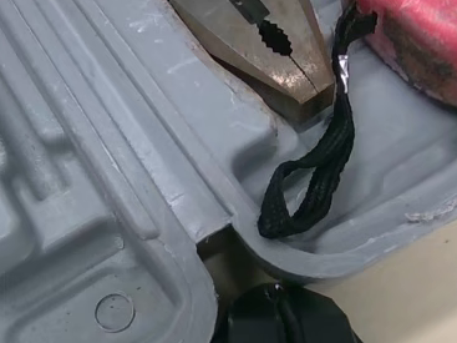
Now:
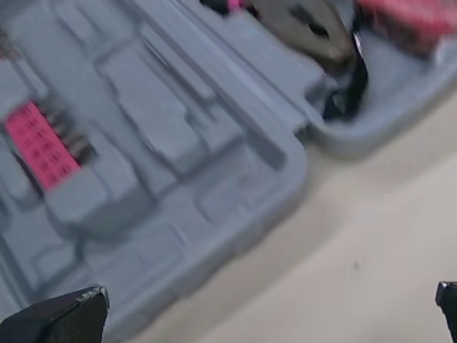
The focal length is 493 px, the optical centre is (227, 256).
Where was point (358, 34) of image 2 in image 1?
[344, 55]
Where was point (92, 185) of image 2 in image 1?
out of view
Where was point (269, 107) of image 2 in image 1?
[159, 181]
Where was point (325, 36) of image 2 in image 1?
[285, 49]
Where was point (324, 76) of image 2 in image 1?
[274, 127]
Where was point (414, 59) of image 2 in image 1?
[436, 112]
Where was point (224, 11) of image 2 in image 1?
out of view
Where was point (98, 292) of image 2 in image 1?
on the gripper
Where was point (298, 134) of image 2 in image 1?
[206, 244]
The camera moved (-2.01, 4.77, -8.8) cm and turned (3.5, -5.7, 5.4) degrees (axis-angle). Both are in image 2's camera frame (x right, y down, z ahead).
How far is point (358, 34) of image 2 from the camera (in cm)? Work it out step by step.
Same point in image 1: (344, 55)
Lens distortion: small
With the camera's turn undone = (344, 55) rotated by (-3.5, 5.7, -5.4) degrees = (375, 72)
Disparity in y = 72 - 34 = 38 px
Pixels from centre = 72 - 256 = -184 px
Depth = (focal length * move down - pixels from centre * move ahead) / disparity = (493 * 4.77 - (-184) * (-8.8)) / 38 = (2351.61 - 1619.2) / 38 = 732.41 / 38 = 19.3 cm
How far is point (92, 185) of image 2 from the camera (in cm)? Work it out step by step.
Same point in image 1: out of view, so can't triangulate
Estimated depth ~ 18.4 cm
